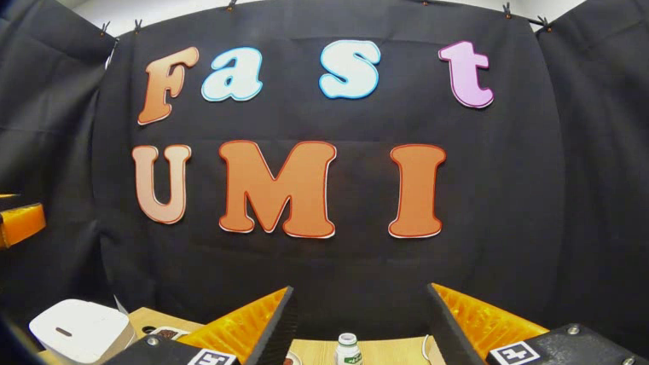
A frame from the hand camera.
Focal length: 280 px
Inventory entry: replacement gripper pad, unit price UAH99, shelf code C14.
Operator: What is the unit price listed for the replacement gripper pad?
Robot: The listed unit price is UAH99.
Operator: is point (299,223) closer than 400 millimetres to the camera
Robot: No.
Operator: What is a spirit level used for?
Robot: A spirit level is used to check whether a surface is perfectly horizontal or vertical.
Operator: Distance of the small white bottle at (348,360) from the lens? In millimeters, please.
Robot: Approximately 444 millimetres.
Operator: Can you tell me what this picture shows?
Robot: Colourful cut-out letters spelling "Fast UMI" hang on a black cloth backdrop, with orange gripper fingers in front and a wooden surface holding a small white bottle and a white box below.
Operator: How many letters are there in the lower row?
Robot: There are three letters in the lower row.
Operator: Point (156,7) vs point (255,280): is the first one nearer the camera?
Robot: No.
